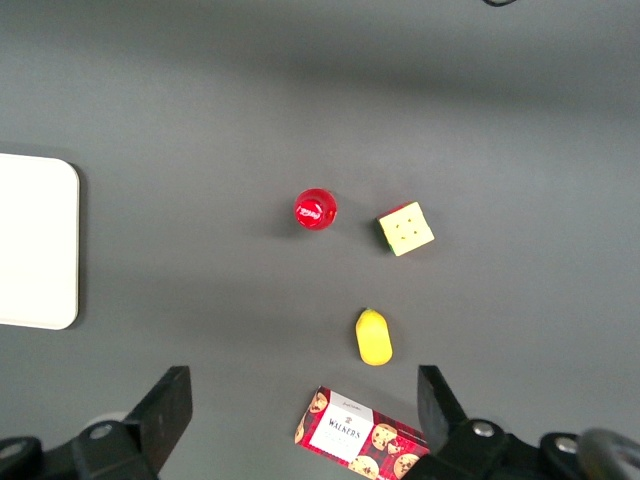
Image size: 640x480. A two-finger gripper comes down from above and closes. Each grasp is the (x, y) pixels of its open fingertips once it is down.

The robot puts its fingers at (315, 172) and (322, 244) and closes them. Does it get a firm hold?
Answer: Yes

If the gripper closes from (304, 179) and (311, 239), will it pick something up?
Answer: Yes

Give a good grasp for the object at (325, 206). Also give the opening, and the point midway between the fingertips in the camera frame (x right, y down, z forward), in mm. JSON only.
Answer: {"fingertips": [[299, 183], [333, 232]], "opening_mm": 67, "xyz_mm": [-9, -36, 431]}

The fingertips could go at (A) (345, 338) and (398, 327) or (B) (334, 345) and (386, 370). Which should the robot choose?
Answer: A

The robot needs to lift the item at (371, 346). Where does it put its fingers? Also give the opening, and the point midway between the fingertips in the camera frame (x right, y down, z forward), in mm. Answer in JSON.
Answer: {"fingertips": [[350, 339], [394, 331]], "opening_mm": 64, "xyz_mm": [68, 135, 549]}

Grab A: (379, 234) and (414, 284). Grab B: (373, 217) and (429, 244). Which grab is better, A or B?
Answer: B

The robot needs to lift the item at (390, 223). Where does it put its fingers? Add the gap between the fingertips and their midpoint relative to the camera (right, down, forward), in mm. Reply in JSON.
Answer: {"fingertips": [[377, 239], [427, 215]], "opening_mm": 77, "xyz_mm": [109, -18, 539]}

